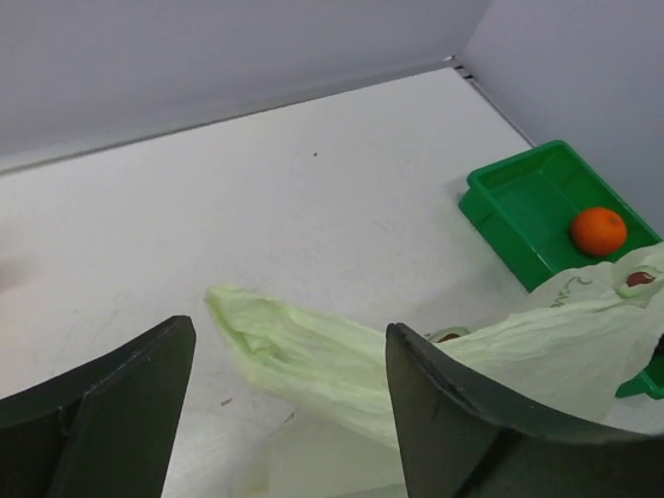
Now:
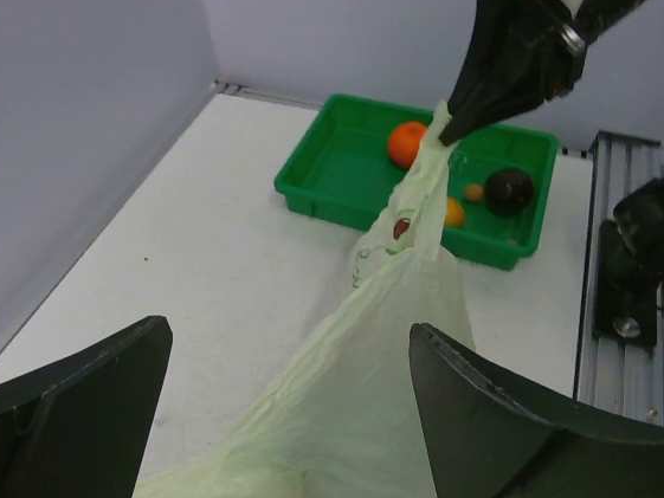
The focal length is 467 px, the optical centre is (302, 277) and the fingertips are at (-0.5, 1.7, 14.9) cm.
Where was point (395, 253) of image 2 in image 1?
[623, 298]
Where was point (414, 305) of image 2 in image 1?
[611, 364]
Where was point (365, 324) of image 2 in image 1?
[564, 347]
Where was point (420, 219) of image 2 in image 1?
out of view
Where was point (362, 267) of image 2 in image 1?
[576, 291]
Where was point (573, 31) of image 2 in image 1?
out of view
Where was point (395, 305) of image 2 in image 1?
[603, 351]
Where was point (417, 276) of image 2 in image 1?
[632, 339]
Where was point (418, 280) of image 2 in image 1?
[629, 345]
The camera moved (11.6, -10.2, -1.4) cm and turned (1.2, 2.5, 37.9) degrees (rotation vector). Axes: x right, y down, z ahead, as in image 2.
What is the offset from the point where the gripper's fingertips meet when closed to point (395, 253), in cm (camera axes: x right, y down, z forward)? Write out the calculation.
Match in image 1: (623, 298)
Lens distortion: small
With the camera's turn undone = (623, 298) rotated by (-1.2, -2.5, -37.9) degrees = (545, 117)
Disparity in x = 545 - 395 = 150 px
Pixels from centre = 545 - 302 = 243 px
Depth = (focal length * move right - pixels from centre * move ahead) / disparity = (467 * 11.6 - 243 * (-1.4)) / 150 = (5417.2 - (-340.2)) / 150 = 5757.4 / 150 = 38.4 cm
Right of the camera = (x - centre x) * depth / focal length = (395 - 302) * 38.4 / 467 = 7.6 cm
Down from the camera = (y - centre y) * depth / focal length = (253 - 277) * 38.4 / 467 = -2.0 cm
Offset = (right, down, depth) - fingertips = (7.6, -2.0, 38.4) - (-0.5, 1.7, 14.9) = (8.1, -3.7, 23.5) cm
Between the fingers? no
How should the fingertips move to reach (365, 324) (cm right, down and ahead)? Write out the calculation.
Match in image 1: (564, 347)
Lens distortion: small
With the camera's turn undone = (564, 347) rotated by (-1.2, -2.5, -37.9) degrees = (530, 189)
Disparity in x = 530 - 365 = 165 px
Pixels from centre = 530 - 302 = 228 px
Depth = (focal length * move right - pixels from centre * move ahead) / disparity = (467 * 11.6 - 228 * (-1.4)) / 165 = (5417.2 - (-319.2)) / 165 = 5736.4 / 165 = 34.8 cm
Right of the camera = (x - centre x) * depth / focal length = (365 - 302) * 34.8 / 467 = 4.7 cm
Down from the camera = (y - centre y) * depth / focal length = (324 - 277) * 34.8 / 467 = 3.5 cm
Offset = (right, down, depth) - fingertips = (4.7, 3.5, 34.8) - (-0.5, 1.7, 14.9) = (5.2, 1.8, 19.9) cm
Between the fingers? no
